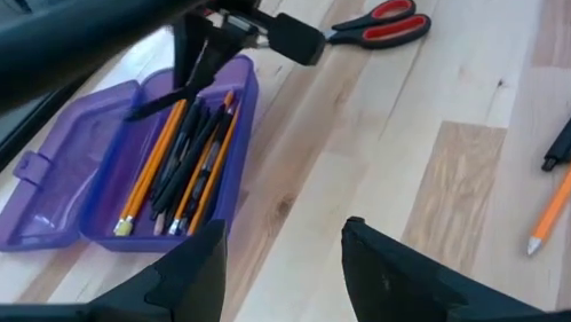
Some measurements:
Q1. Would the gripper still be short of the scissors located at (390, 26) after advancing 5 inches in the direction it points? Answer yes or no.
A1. yes

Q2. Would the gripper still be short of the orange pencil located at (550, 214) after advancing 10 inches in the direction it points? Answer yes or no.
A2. no

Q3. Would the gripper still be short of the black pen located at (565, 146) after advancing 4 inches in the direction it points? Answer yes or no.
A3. yes

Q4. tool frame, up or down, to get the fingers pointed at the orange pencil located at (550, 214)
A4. down

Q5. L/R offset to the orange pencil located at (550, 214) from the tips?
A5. right 7 inches

